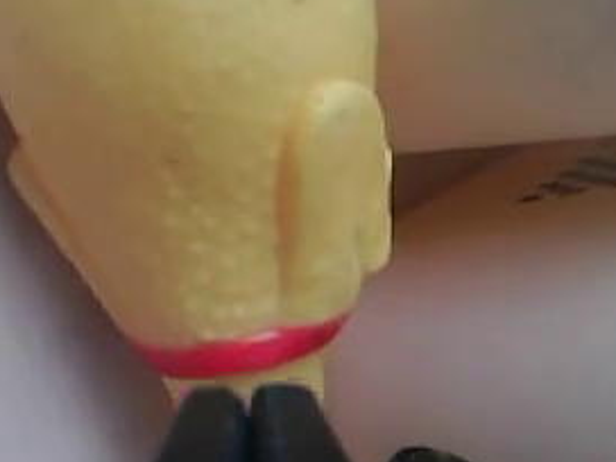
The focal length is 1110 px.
**Question:** depth from camera for pixel (175, 166)
[A] 460 mm
[B] 213 mm
**Answer:** B

**Question:** Work out how far pixel (311, 7) is from the camera's viewpoint.
[A] 107 mm
[B] 211 mm
**Answer:** B

**Question:** Measure pixel (105, 112) to pixel (175, 166), straight line.
[A] 29 mm
[B] 85 mm
[C] 17 mm
[D] 50 mm
**Answer:** C

**Question:** I want to know how far pixel (549, 424) is from the camera.
[A] 444 mm
[B] 153 mm
[C] 260 mm
[D] 757 mm
**Answer:** C

**Question:** What depth does the camera see pixel (569, 211) at?
[A] 150 mm
[B] 291 mm
[C] 563 mm
[D] 1090 mm
**Answer:** B

**Question:** For this image, determine the depth of pixel (105, 112).
[A] 64 mm
[B] 207 mm
[C] 373 mm
[D] 115 mm
**Answer:** B

**Question:** How far away from the viewer does pixel (125, 5) sit?
[A] 196 mm
[B] 335 mm
**Answer:** A

